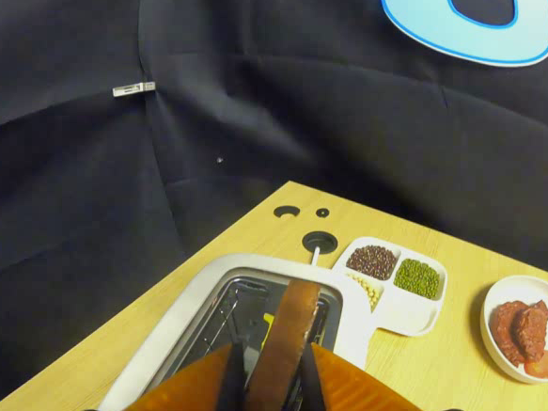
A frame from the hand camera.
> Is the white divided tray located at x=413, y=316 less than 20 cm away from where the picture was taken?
nope
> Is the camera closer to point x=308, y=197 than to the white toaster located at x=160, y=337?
nope
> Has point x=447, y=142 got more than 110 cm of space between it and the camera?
nope
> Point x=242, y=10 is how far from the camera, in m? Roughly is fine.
0.50 m
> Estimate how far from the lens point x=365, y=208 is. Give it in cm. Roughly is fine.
54 cm
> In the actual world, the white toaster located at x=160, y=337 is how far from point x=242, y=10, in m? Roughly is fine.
0.64 m
